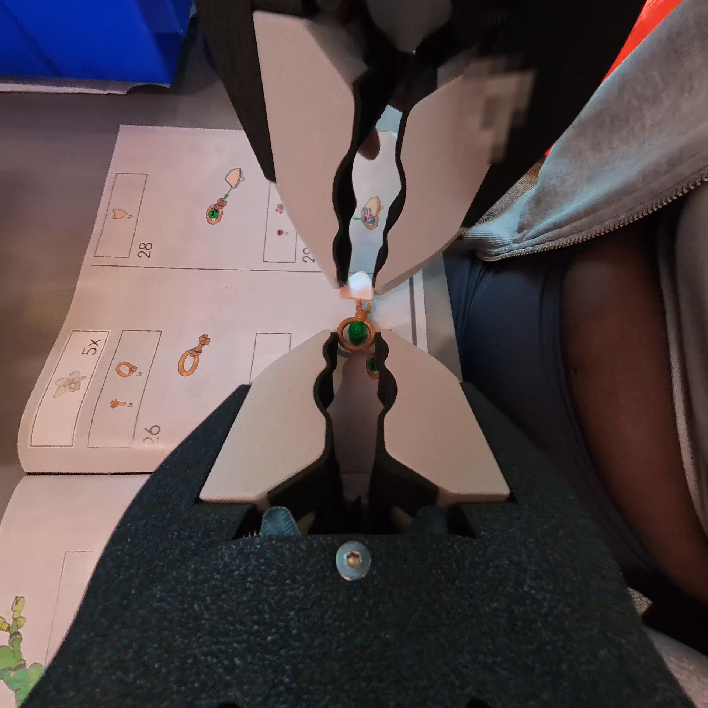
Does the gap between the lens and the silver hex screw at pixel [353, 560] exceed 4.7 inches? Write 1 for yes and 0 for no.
0
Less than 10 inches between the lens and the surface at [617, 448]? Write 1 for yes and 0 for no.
1
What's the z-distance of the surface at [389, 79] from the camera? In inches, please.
3.8
